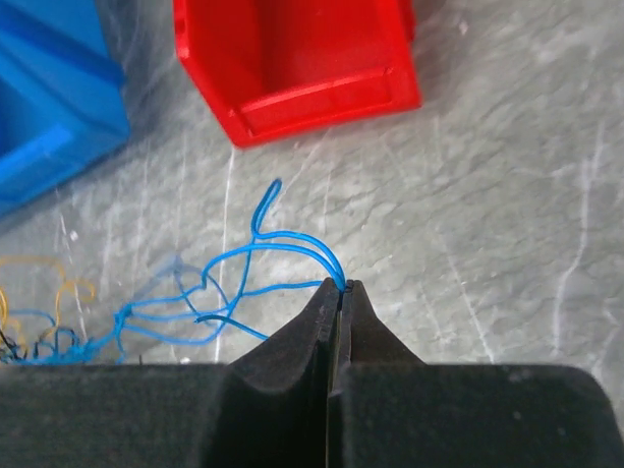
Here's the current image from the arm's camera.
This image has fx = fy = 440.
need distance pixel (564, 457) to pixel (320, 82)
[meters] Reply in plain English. In the real scene, pixel (564, 457) and pixel (320, 82) are separated by 0.243 m, point to point.
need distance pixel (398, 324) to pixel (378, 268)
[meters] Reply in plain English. In the real scene, pixel (398, 324) and pixel (378, 268) are separated by 0.037 m, point to point.
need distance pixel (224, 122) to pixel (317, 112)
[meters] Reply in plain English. In the real scene, pixel (224, 122) and pixel (317, 112) are separated by 0.057 m, point to point.
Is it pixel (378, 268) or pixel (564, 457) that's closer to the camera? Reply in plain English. Between pixel (378, 268) and pixel (564, 457), the lens is nearest to pixel (564, 457).
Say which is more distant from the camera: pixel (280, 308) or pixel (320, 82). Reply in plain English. Comparing pixel (320, 82) and pixel (280, 308), the more distant object is pixel (280, 308).
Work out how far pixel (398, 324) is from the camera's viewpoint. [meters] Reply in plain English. From the lens, pixel (398, 324) is about 0.267 m away.
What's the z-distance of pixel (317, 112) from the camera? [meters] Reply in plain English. In this image, the depth of pixel (317, 112) is roughly 0.259 m.
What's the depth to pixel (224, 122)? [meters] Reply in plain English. The photo places pixel (224, 122) at a depth of 0.272 m.
